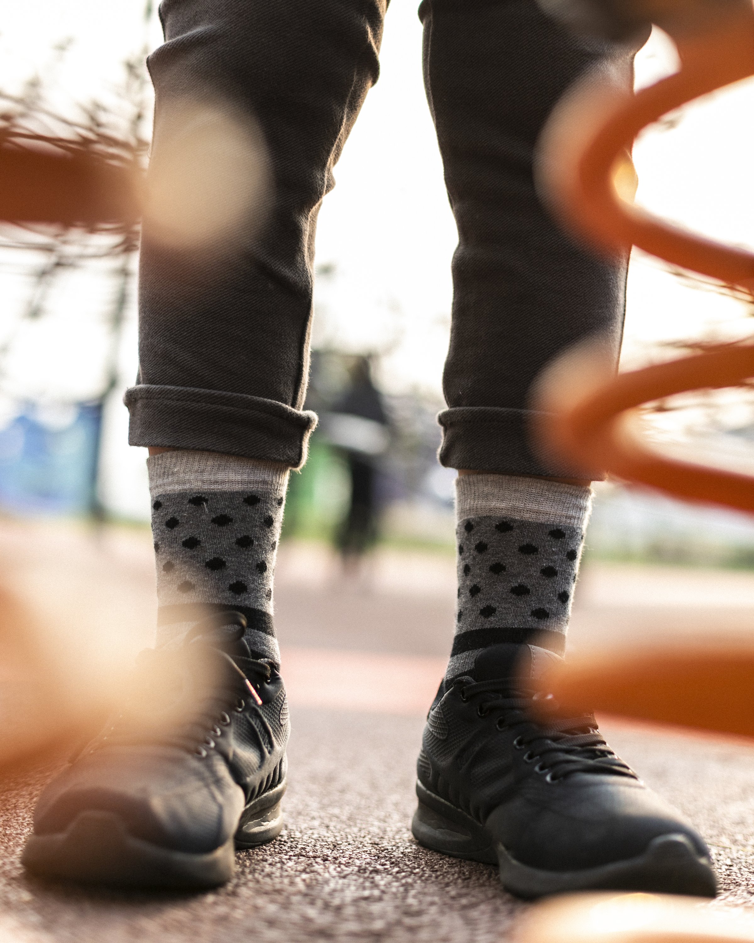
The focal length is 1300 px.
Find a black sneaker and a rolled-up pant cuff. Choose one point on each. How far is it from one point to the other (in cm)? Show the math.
Black sneaker: pixel (545, 791), depth ≈ 75.5 cm
Rolled-up pant cuff: pixel (218, 423), depth ≈ 82.7 cm
Offset across the image ≈ 29.4 cm
Depth offset = 82.7 − 75.5 = 7.2 cm
Total distance = √(offset across the image² + depth offset²) = √(29.4² + 7.2²) = 30.3 cm
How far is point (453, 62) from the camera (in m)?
0.880
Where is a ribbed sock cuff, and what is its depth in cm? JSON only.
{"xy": [211, 473], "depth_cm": 83.8}
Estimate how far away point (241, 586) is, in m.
0.841
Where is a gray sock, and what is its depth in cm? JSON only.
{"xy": [217, 541], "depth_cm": 83.8}
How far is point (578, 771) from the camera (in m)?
0.762
